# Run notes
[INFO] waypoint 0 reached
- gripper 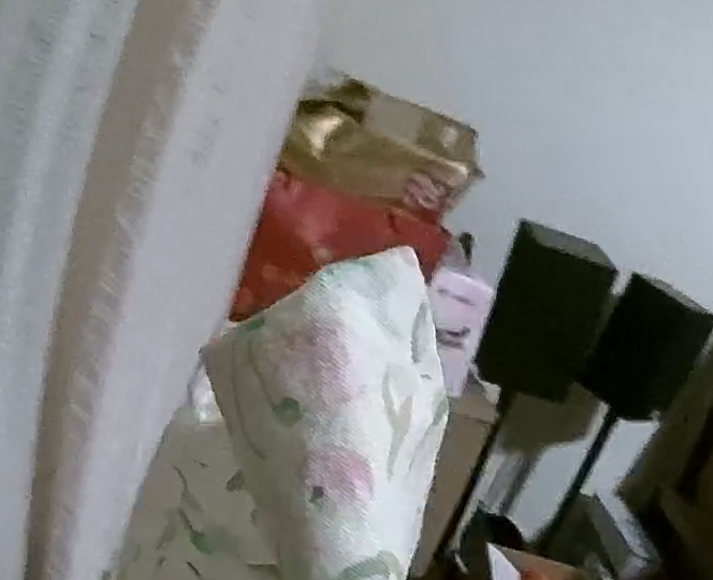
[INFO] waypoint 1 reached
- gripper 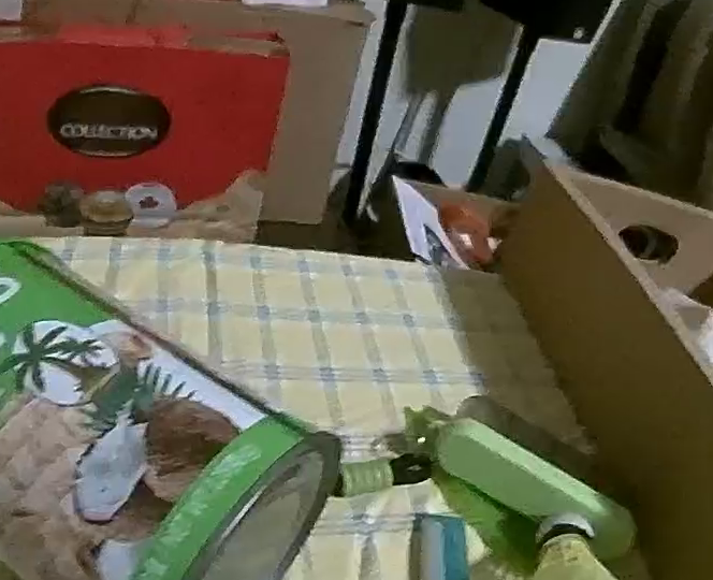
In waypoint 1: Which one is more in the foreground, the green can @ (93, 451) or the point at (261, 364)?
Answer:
The green can @ (93, 451) is closer to the camera.
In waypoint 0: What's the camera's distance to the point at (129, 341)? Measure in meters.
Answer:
I'd say 0.359 m.
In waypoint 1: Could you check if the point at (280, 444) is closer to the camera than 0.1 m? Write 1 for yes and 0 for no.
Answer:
0
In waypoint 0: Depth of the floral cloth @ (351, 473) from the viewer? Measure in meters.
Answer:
Roughly 0.081 m from the viewpoint.
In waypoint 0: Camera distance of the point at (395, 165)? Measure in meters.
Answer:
0.763 m from the camera.
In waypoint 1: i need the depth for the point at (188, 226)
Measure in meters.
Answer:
That's 0.671 m.
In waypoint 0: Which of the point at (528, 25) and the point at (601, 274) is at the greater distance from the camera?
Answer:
My answer is the point at (528, 25).
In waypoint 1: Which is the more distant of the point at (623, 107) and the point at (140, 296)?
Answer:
The point at (623, 107), I'd say.
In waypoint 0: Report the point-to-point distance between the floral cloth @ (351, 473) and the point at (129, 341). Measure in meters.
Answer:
Looks like 0.306 m.
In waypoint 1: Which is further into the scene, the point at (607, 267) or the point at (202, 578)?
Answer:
That's the point at (607, 267).
